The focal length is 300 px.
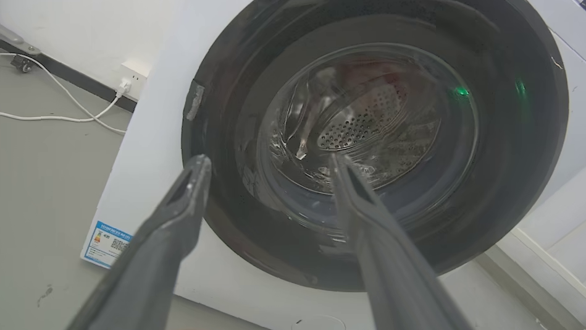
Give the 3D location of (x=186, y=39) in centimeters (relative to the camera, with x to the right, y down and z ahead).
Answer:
(-12.6, -15.0, 34.7)

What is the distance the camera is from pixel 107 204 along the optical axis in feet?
1.580

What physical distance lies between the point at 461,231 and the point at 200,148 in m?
0.401

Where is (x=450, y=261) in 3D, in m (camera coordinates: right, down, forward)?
(0.245, 0.150, 0.494)

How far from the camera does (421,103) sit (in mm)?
433

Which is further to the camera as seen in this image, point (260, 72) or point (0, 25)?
point (0, 25)

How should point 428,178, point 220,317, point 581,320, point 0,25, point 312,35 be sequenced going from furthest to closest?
point 581,320 → point 0,25 → point 220,317 → point 428,178 → point 312,35

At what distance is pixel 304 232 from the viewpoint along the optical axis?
0.506 m

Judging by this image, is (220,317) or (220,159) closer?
(220,159)

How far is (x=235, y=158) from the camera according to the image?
42.2 centimetres

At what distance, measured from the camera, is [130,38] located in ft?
2.939

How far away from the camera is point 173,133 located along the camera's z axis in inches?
16.24

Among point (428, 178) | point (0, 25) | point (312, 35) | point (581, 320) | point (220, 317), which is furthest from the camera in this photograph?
point (581, 320)

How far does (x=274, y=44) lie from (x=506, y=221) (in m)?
0.409

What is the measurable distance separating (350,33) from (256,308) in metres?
0.543

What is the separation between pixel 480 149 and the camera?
16.59 inches

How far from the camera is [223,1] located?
327 millimetres

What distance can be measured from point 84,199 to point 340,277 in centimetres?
59.8

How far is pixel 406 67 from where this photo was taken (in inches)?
15.77

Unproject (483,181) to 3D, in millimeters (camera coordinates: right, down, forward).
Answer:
(266, 22, 438)

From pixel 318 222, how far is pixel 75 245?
19.47 inches

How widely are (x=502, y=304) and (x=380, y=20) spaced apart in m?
1.524

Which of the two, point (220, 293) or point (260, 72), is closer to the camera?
point (260, 72)
